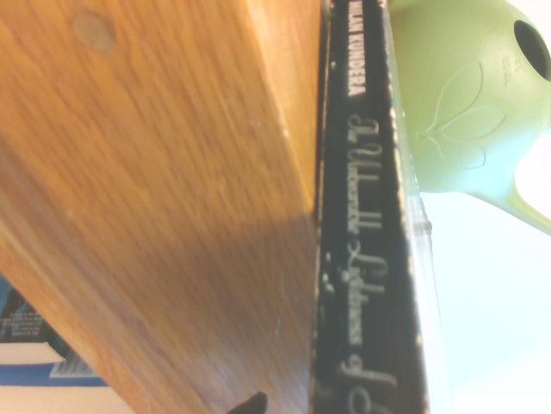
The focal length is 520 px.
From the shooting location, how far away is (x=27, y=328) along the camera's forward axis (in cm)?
28.8
